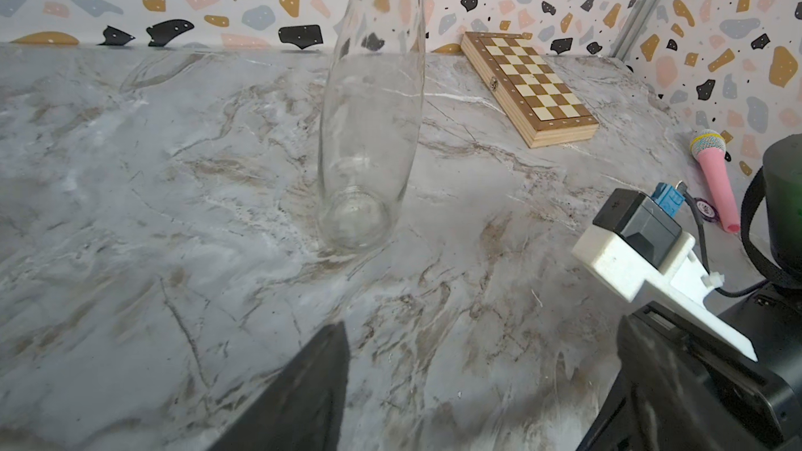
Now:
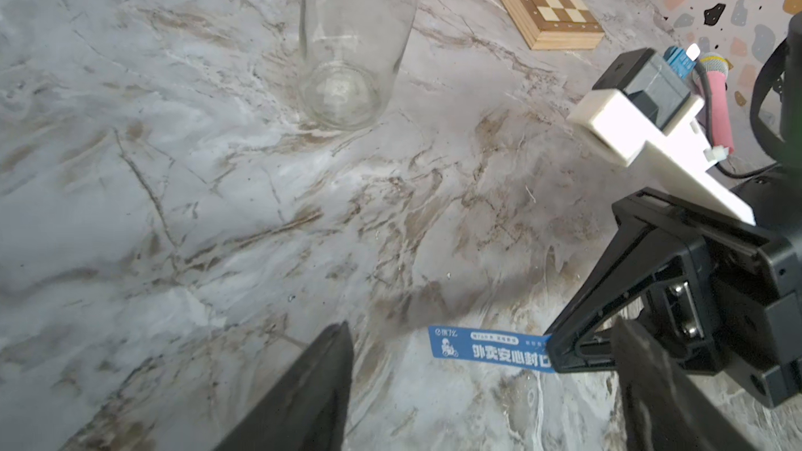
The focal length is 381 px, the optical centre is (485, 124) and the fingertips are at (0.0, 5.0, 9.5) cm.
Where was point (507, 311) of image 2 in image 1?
[519, 428]
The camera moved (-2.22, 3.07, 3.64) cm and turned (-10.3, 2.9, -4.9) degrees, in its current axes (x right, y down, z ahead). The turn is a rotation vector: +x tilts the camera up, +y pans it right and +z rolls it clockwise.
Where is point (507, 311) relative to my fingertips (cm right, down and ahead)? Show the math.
In image 1: (519, 428)
Lens distortion: small
Without the rotation = (519, 428) rotated by (10.3, -2.9, 4.9) degrees = (477, 329)
Disparity in x = 477 - 507 = -30 px
Pixels from centre = 477 - 485 = -8 px
Depth = (focal length * move right - pixels from centre * move ahead) / disparity = (381 * (-2.22) - (-8) * 3.64) / (-30) = (-845.82 - (-29.12)) / (-30) = -816.7 / (-30) = 27.2 cm
Right of the camera: about 1.6 cm
Down from the camera: about 12.5 cm
From the fingertips = (right, down, depth) - fingertips = (1.6, 12.5, 27.2) - (0.0, 5.0, 9.5) = (1.6, 7.5, 17.7) cm
Is that point where the fingertips would close? no
